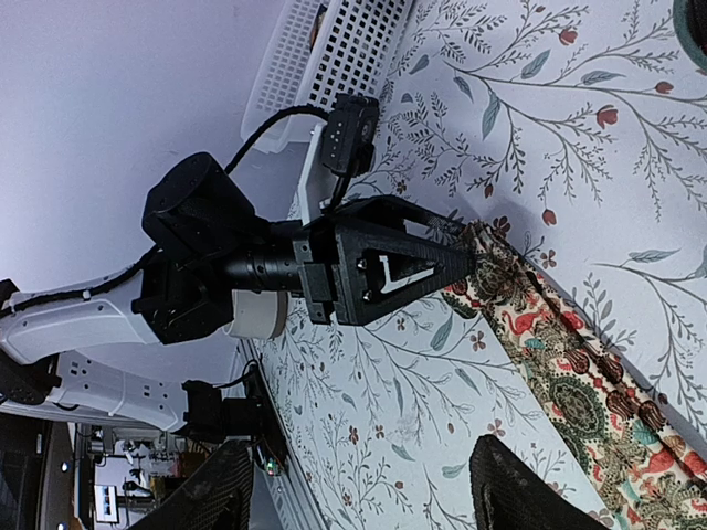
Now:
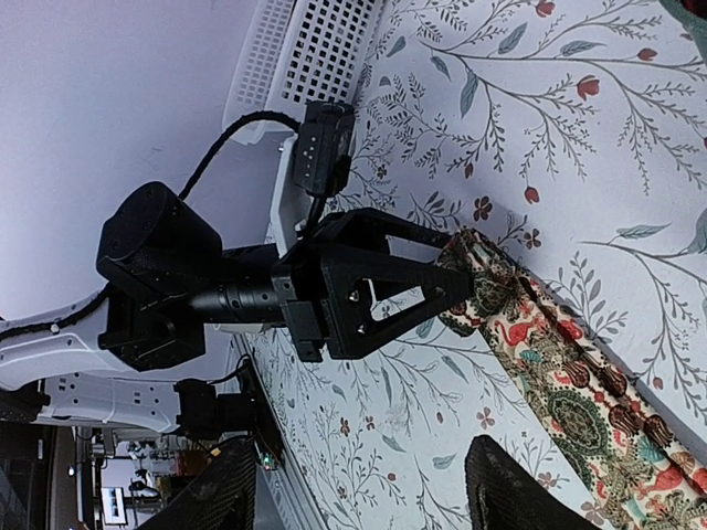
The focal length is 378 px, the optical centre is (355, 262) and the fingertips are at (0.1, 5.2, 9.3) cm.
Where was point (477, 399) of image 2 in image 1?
[489, 411]
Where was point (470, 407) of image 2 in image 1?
[481, 419]
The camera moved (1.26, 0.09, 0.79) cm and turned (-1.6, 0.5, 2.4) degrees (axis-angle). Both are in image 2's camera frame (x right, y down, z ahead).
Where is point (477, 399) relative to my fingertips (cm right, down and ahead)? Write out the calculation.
Match in image 1: (489, 411)
Lens distortion: too large to triangulate
Estimated depth ≈ 22.4 cm
Right of the camera ≈ 7.9 cm
Down from the camera ≈ 8.9 cm
Offset = (right, down, depth) - fingertips = (7.9, 8.9, 22.4) - (0.1, 5.2, 9.3) = (7.8, 3.7, 13.1) cm
Would closing now pinch that exact spot? no
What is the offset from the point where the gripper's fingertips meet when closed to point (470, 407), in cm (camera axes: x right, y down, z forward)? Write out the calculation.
Match in image 1: (481, 419)
Lens distortion: too large to triangulate
Estimated depth ≈ 22.9 cm
Right of the camera ≈ 7.6 cm
Down from the camera ≈ 9.6 cm
Offset = (right, down, depth) - fingertips = (7.6, 9.6, 22.9) - (0.1, 5.2, 9.3) = (7.5, 4.4, 13.6) cm
Would closing now pinch that exact spot? no
